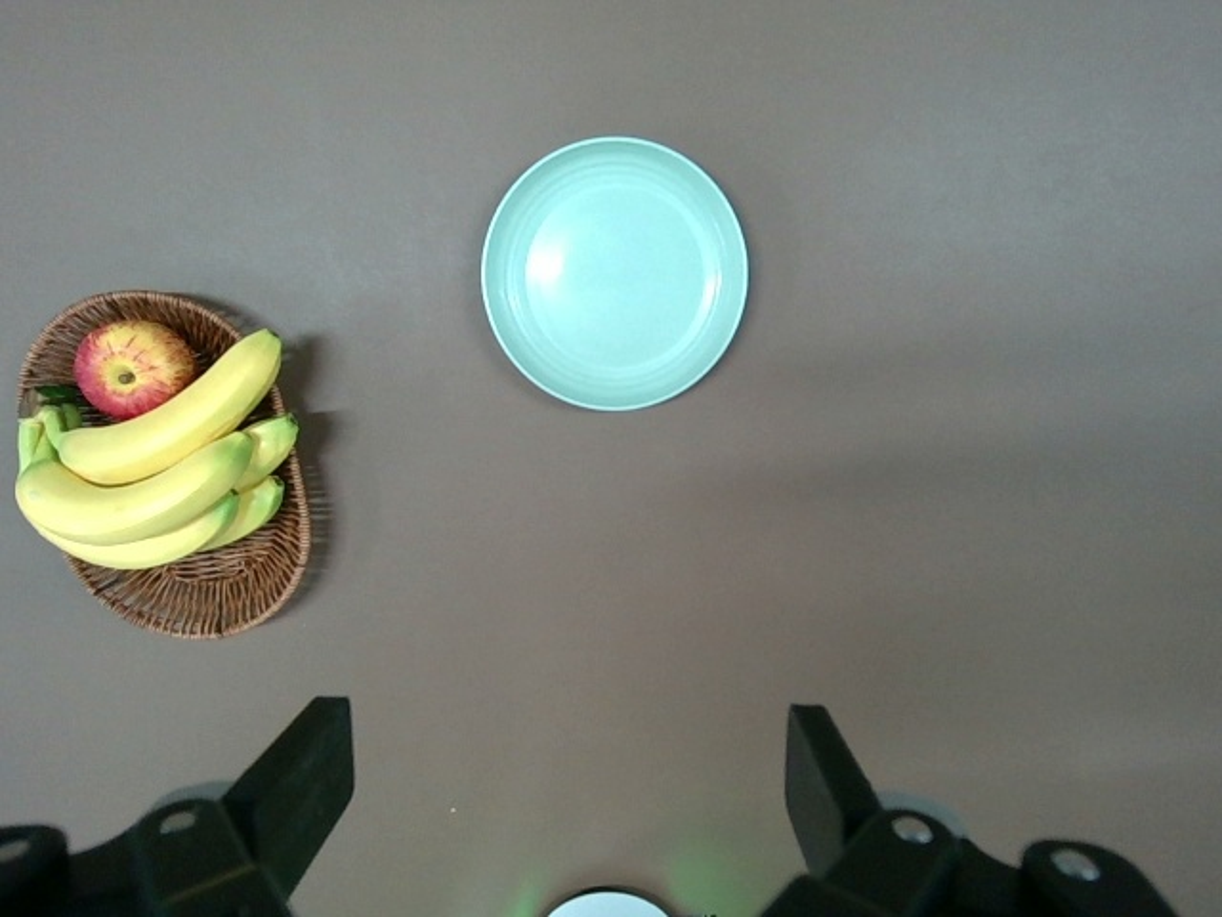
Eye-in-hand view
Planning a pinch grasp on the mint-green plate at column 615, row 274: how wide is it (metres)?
My estimate is 0.202 m.
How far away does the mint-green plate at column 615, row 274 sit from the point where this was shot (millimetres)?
Its depth is about 572 mm.
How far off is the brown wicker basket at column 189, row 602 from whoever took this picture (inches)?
Approximately 23.9 in.
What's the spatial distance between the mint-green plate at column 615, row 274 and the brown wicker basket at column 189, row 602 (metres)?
Around 0.440 m, point to point.
